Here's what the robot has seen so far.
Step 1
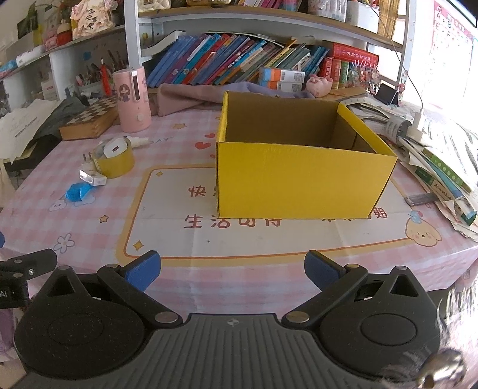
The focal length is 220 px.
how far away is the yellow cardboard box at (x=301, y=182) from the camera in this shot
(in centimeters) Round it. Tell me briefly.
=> Approximately 26 cm.
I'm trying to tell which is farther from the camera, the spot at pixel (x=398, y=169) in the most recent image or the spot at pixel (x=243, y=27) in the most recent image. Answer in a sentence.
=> The spot at pixel (x=243, y=27) in the most recent image lies farther out.
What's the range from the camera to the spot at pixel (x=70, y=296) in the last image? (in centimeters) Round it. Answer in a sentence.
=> Its depth is about 5 cm.
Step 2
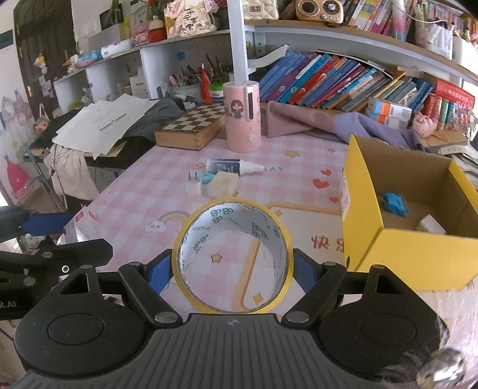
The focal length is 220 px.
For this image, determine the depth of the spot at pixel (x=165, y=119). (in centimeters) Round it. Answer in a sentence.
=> I'd estimate 64 cm.
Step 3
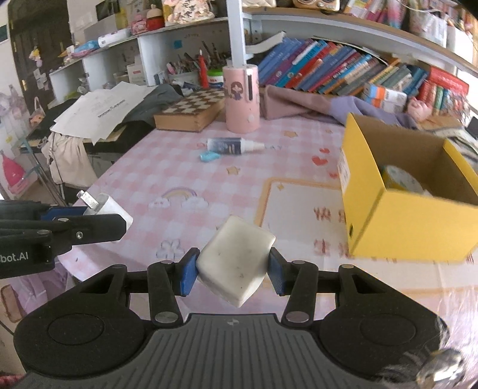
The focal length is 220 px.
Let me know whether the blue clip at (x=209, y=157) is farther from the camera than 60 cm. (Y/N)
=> N
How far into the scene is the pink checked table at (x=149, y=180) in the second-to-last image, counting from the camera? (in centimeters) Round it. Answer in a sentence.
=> The pink checked table at (x=149, y=180) in the second-to-last image sits about 48 cm away.
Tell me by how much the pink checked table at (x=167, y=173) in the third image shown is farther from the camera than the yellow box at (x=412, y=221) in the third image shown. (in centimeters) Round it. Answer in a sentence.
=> It's 24 cm deeper.
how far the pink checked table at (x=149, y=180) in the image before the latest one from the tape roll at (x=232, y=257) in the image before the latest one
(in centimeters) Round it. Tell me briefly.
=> 28 cm or so.
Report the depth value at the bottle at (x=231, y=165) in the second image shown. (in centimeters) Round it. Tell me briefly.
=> 44 cm or so.
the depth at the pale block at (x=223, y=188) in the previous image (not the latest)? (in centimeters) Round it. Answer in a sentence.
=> It's roughly 39 cm from the lens.
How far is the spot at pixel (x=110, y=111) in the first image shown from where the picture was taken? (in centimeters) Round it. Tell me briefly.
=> Looks like 54 cm.
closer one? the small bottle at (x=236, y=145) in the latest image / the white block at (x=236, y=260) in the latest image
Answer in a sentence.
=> The white block sits closer.
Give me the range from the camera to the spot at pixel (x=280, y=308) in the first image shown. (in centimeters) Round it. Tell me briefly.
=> About 22 cm.
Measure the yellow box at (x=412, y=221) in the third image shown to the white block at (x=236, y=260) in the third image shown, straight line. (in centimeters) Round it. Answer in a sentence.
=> I'd say 21 cm.
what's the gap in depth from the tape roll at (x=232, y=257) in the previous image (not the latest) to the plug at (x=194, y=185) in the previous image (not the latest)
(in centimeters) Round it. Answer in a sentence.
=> That's about 10 cm.
